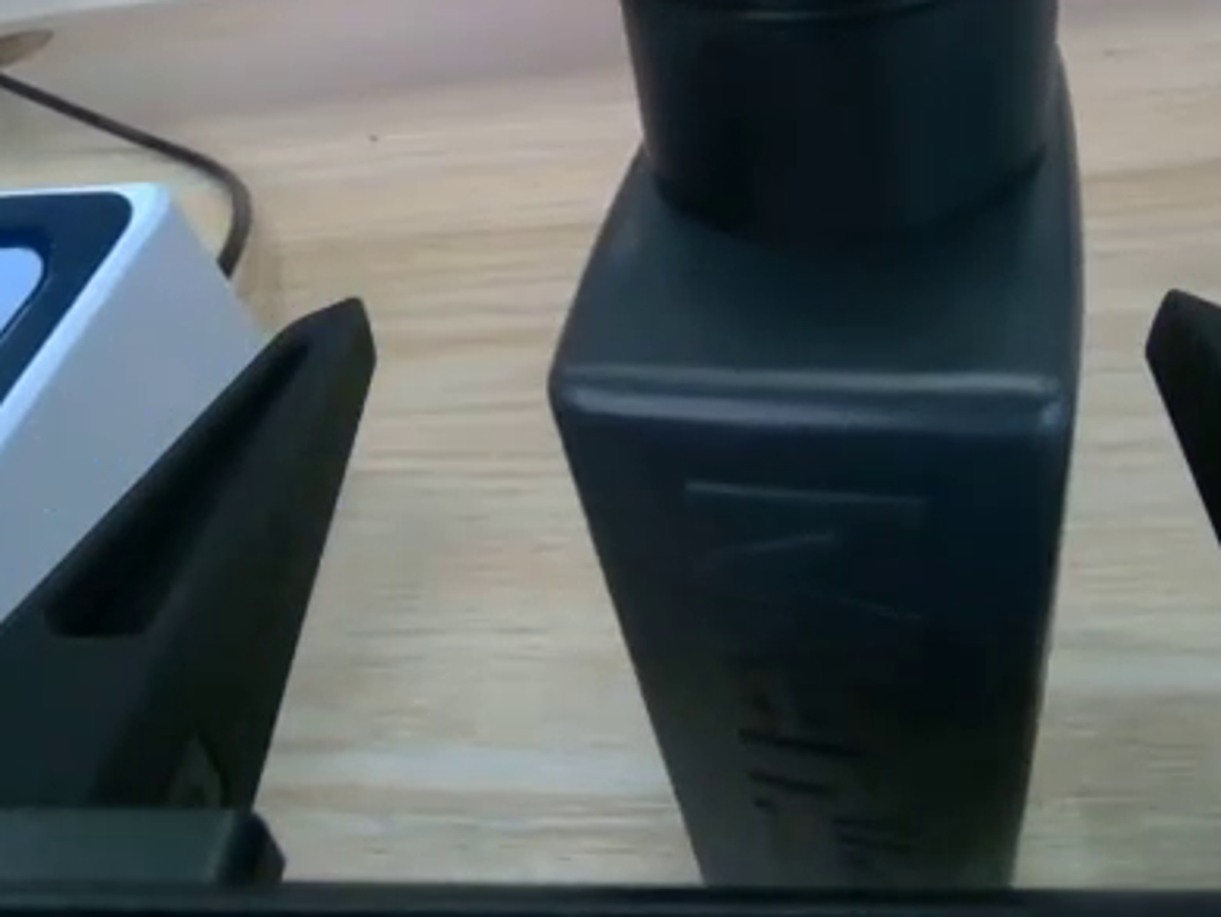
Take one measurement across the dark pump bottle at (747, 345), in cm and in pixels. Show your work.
Physical size: about 3.2 cm
Edges: (560, 345), (1078, 345)
Size in the image = 1078 - 560 = 518 px
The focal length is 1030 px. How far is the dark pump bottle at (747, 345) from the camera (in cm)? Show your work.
Distance = focal length * physical size / size in the image = 1030 * 3.2 / 518 = 6.4 cm
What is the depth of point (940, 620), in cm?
7.0
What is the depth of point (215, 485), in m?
0.09
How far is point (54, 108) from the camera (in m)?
0.37
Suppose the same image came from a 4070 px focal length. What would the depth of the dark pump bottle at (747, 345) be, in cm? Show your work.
Distance = focal length * physical size / size in the image = 4070 * 3.2 / 518 = 25.1 cm
